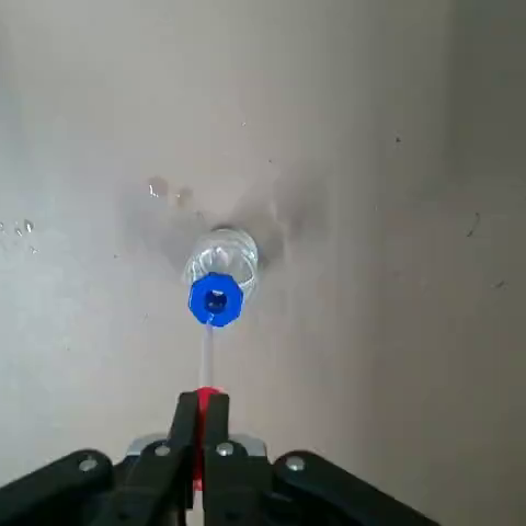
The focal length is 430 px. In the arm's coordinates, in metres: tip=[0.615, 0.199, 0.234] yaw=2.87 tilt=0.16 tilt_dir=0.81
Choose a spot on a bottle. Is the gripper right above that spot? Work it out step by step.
Bottle: pixel (221, 265)
Spot straight below the gripper: (231, 300)
Offset right in the image ≈ -0.009 m
Offset up in the image ≈ 0.017 m
Image right, in the arm's axes = (cos(yaw), sin(yaw)) = (cos(2.87), sin(2.87)) = (-0.963, 0.268)
Image up, in the arm's axes = (-sin(yaw), cos(yaw)) = (-0.268, -0.963)
Move = offset right × image right + offset up × image up = -0.009 × (-0.963, 0.268) + 0.017 × (-0.268, -0.963) = (0.004, -0.019) m
New position = tip + move = (0.615, 0.199) + (0.004, -0.019) = (0.619, 0.180) m
Distance to move = √(0.004² + (-0.019)²) = 0.019 m
Lined up (within 0.02 m)? 0.019 < 0.02, so yes
